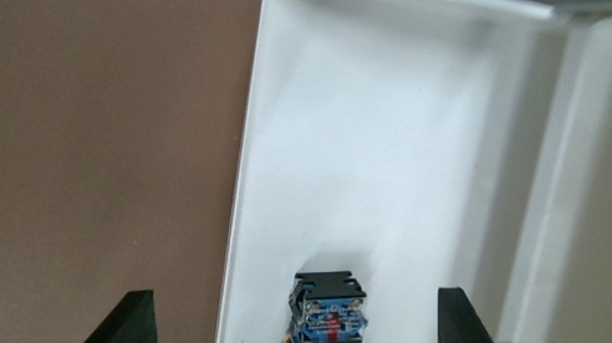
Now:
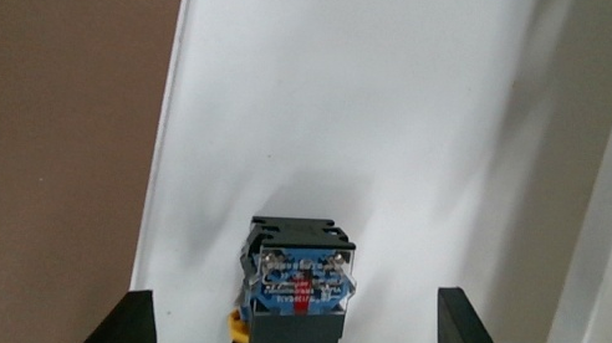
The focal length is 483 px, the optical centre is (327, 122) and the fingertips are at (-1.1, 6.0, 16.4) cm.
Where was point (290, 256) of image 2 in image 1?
[323, 304]
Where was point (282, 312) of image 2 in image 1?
[320, 340]
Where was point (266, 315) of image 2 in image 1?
out of view
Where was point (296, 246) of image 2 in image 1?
[327, 298]
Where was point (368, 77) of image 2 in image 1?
[371, 173]
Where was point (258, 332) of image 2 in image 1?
out of view
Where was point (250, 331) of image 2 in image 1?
out of view
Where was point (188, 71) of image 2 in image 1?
[249, 182]
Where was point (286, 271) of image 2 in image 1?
[321, 314]
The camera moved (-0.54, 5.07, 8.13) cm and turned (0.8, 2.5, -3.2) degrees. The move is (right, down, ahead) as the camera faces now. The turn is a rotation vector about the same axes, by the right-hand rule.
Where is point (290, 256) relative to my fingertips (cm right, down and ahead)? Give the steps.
Same point in image 1: (323, 304)
Lens distortion: small
Without the rotation = (323, 304) rotated by (-0.8, -2.5, 3.2) degrees = (291, 311)
Parallax in y = 311 - 256 = 55 px
Pixels from centre = 311 - 122 = 189 px
Depth = (focal length * move down - pixels from centre * move ahead) / parallax = (483 * 5.07 - 189 * 8.13) / 55 = (2448.81 - 1536.57) / 55 = 912.24 / 55 = 16.6 cm
Right of the camera = (x - centre x) * depth / focal length = (290 - 327) * 16.6 / 483 = -1.3 cm
Down from the camera = (y - centre y) * depth / focal length = (256 - 122) * 16.6 / 483 = 4.6 cm
From the fingertips = (right, down, depth) - fingertips = (-1.3, 4.6, 16.6) - (-1.1, 6.0, 16.4) = (-0.2, -1.4, 0.2) cm
Would the fingertips close on that exact spot? maybe
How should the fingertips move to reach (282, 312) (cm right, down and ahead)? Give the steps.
Same point in image 1: (320, 340)
Lens distortion: small, but the parallax is too slight for a reliable depth
Estimated depth: about 17.0 cm
Right of the camera = (x - centre x) * depth / focal length = (282 - 327) * 17.0 / 483 = -1.6 cm
Down from the camera = (y - centre y) * depth / focal length = (312 - 122) * 17.0 / 483 = 6.7 cm
From the fingertips = (right, down, depth) - fingertips = (-1.6, 6.7, 17.0) - (-1.1, 6.0, 16.4) = (-0.5, 0.7, 0.6) cm
Would the fingertips close on that exact spot? maybe
